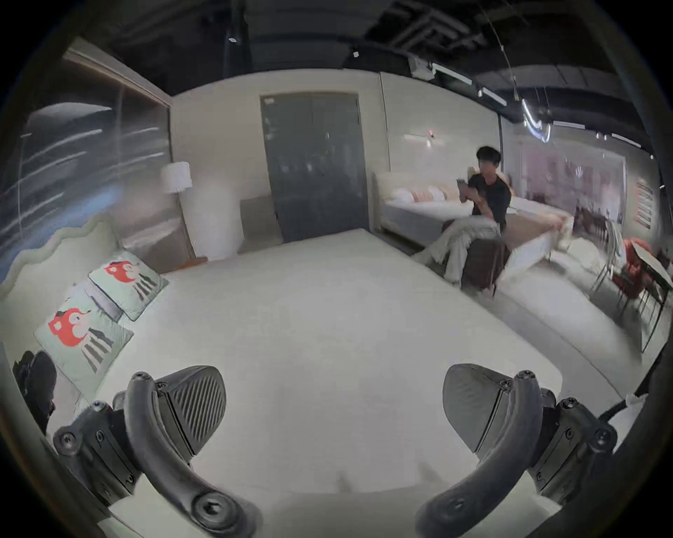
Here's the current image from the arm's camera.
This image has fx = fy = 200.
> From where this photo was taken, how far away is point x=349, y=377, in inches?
17 inches
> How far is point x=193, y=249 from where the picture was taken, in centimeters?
242 centimeters
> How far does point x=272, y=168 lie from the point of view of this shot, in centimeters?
245 centimeters
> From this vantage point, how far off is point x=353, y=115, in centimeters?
243 centimeters
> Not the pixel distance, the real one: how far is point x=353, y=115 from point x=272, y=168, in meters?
1.49 meters
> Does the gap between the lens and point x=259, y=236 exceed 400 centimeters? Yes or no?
no
